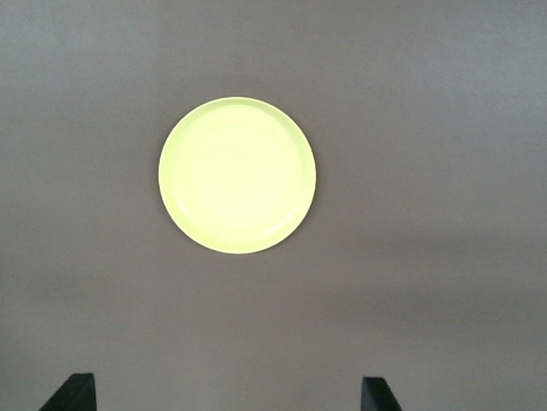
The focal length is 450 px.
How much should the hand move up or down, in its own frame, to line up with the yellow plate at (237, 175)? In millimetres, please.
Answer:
up 73 millimetres
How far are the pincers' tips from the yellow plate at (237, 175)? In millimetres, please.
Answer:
roughly 401 millimetres
